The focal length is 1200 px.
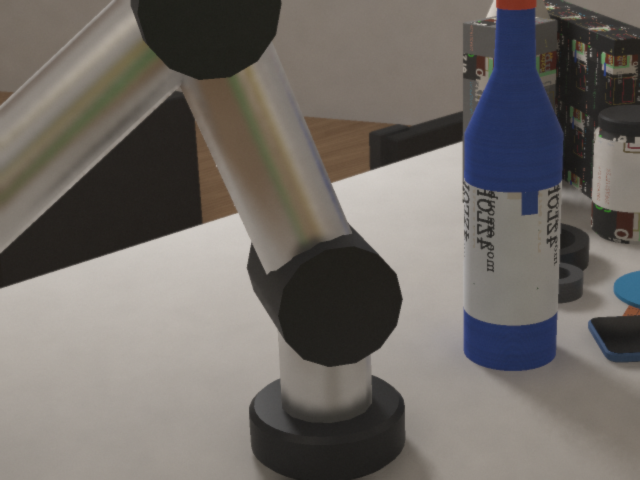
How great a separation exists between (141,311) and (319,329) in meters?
0.36

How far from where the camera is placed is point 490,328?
95.4cm

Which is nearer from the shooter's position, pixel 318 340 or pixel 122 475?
pixel 318 340

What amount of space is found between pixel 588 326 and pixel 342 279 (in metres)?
0.33

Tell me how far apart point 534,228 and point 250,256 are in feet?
0.75

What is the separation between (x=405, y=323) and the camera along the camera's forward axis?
3.462ft

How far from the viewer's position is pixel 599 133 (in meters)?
1.21

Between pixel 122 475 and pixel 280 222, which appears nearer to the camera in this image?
pixel 280 222

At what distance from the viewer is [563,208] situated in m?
1.33

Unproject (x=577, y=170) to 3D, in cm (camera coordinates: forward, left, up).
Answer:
(138.4, -29.7, 8.0)

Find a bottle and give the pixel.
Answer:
(512, 206)

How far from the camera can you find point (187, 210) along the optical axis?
2964mm

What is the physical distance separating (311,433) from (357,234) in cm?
13.7

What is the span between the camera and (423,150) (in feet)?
10.24

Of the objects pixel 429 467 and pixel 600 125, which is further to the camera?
pixel 600 125

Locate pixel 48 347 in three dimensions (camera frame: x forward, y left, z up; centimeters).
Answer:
(103.6, 23.4, -9.3)

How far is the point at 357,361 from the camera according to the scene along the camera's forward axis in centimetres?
79.4

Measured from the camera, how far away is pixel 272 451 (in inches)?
32.20
